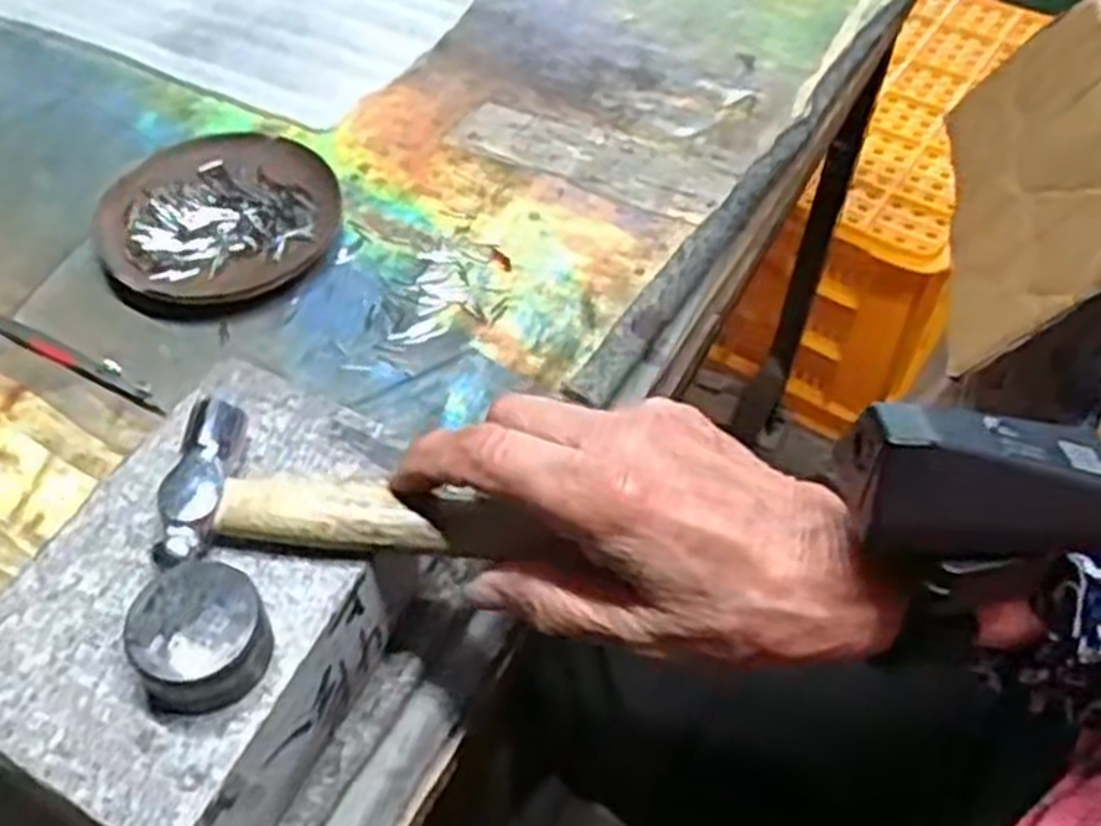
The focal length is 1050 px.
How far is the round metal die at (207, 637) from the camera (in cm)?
30.1
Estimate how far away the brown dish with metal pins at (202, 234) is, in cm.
50.9
